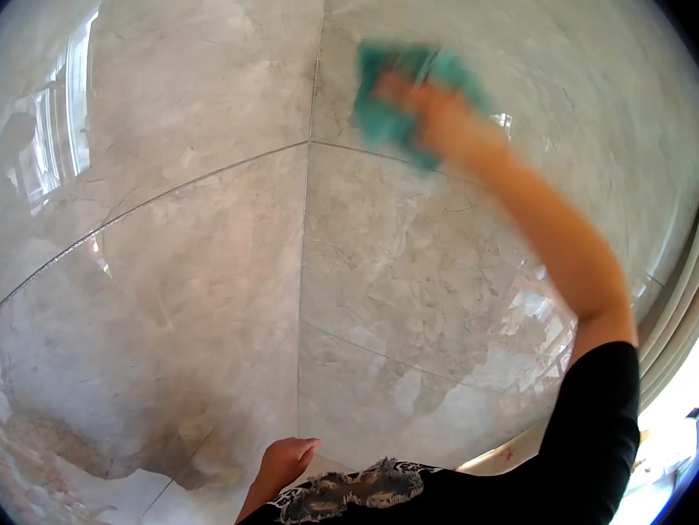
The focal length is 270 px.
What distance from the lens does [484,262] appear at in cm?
37.0

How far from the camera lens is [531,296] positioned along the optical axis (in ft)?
1.167

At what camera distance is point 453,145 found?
10.83 inches

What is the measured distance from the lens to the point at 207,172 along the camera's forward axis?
21.9 cm

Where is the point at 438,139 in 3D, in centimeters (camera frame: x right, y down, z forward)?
(10.7, -14.4, 28.2)

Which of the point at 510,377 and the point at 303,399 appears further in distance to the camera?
the point at 303,399

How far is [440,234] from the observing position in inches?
14.84

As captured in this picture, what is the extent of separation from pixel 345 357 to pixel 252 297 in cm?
32.3

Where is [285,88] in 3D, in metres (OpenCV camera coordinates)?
(-0.076, -0.214, 0.272)

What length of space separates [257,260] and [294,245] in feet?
0.352

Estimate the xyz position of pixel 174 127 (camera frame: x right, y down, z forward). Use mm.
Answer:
(-137, -108, 160)

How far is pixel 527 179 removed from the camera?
24.5cm

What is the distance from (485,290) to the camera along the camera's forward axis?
1.282ft

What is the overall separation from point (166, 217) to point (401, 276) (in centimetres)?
35.3

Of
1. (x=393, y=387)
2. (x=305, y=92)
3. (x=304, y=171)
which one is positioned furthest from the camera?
(x=393, y=387)

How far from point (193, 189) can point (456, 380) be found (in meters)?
0.584

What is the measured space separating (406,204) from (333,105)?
177mm

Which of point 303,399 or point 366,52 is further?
point 303,399

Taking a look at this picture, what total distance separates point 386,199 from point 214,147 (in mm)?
248

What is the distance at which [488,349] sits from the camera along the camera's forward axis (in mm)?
442

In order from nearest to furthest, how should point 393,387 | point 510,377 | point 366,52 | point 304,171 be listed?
point 366,52
point 304,171
point 510,377
point 393,387

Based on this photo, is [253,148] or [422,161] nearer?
[253,148]

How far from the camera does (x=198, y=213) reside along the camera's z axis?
22.7cm
